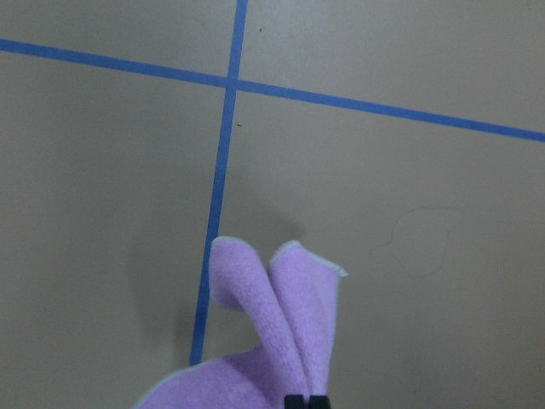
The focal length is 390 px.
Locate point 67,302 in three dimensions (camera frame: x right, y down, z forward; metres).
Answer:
(-0.172, 0.083, 0.329)

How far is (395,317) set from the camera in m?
0.380

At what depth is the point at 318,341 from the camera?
0.670ft

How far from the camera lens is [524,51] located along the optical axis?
429 millimetres

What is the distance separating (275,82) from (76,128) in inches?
7.23

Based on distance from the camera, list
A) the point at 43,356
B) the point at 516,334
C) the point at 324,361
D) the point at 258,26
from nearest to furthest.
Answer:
the point at 324,361, the point at 43,356, the point at 258,26, the point at 516,334

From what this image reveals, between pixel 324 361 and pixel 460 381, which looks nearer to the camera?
pixel 324 361

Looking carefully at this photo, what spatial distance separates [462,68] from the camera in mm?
414

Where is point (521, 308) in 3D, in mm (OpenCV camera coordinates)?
(257, 109, 406)

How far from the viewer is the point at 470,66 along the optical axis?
1.364ft

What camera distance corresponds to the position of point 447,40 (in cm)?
41.3

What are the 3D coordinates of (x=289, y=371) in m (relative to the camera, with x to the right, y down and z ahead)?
(0.008, 0.077, 0.181)

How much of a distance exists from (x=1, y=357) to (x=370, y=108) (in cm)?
39.3

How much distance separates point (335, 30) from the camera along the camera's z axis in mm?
392

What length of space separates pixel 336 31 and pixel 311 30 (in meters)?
0.026

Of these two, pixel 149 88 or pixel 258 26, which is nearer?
pixel 149 88

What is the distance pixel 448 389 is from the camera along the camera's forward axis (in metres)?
0.385

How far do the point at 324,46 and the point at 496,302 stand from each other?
0.311m

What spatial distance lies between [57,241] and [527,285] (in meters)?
0.457

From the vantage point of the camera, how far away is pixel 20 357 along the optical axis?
0.320 m

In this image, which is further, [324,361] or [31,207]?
[31,207]

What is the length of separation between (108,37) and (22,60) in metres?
0.075

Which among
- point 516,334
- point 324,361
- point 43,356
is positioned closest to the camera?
point 324,361
